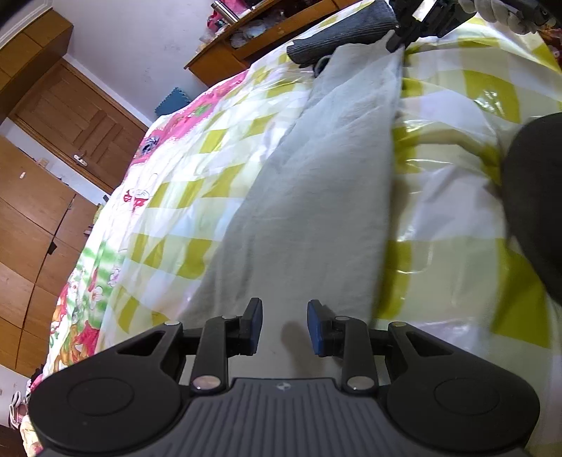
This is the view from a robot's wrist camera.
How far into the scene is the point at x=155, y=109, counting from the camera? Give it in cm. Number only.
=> 236.3
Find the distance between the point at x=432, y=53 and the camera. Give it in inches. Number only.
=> 8.0
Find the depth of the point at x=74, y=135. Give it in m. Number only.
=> 1.923
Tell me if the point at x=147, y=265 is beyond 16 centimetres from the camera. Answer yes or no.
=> yes
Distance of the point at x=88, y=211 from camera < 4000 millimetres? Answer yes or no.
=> yes
